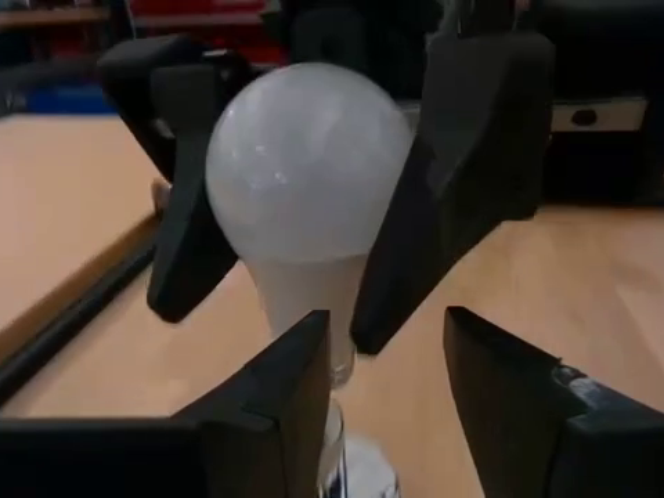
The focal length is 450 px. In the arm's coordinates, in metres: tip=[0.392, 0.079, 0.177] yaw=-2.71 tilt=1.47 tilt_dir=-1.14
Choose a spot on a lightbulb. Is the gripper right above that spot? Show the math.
Lightbulb: at (309, 166)
Spot straight below the gripper: (390, 330)
Error right in the picture ~ -0.017 m
Error up in the picture ~ 0.002 m
Picture right, in the arm's axes = (cos(yaw), sin(yaw)) = (cos(-2.71), sin(-2.71)) = (-0.908, -0.418)
Picture up, in the arm's axes = (-sin(yaw), cos(yaw)) = (0.418, -0.908)
Move = error right * picture right + error up * picture up = -0.017 * (-0.908, -0.418) + 0.002 * (0.418, -0.908) = (0.016, 0.005) m
Target = tip + move = (0.392, 0.079) + (0.016, 0.005) = (0.408, 0.084) m
Length of the move = sqrt(0.016**2 + 0.005**2) = 0.017 m
Lined up (within 0.02 m)? 0.017 < 0.02, so yes
